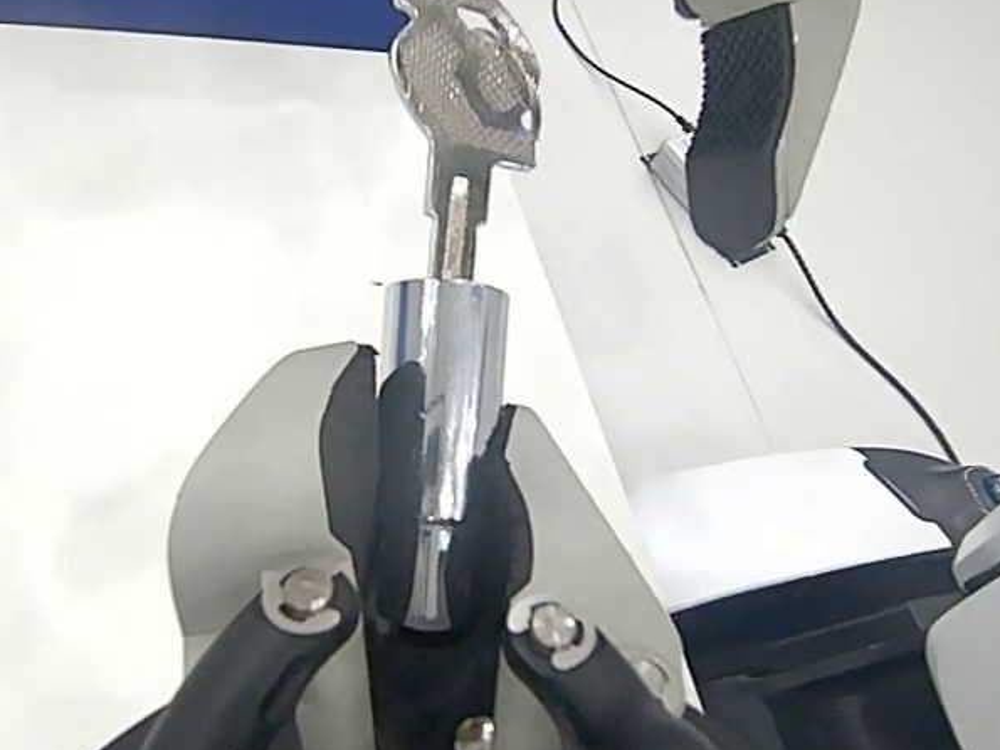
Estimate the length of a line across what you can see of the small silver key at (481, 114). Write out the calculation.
Actual size: about 1.9 cm
Opposite edges: (420, 126), (538, 104)
Size in the image = sqrt((538 - 420)^2 + (126 - 104)^2) = 120 px
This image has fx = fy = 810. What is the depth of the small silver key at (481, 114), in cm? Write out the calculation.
Distance from the camera = focal length * actual size / size in the image = 810 * 1.9 / 120 = 12.8 cm
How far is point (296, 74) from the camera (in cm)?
55.0
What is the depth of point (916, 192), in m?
1.863
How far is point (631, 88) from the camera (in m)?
1.743
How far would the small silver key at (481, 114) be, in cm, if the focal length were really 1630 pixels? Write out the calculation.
Distance from the camera = focal length * actual size / size in the image = 1630 * 1.9 / 120 = 25.8 cm
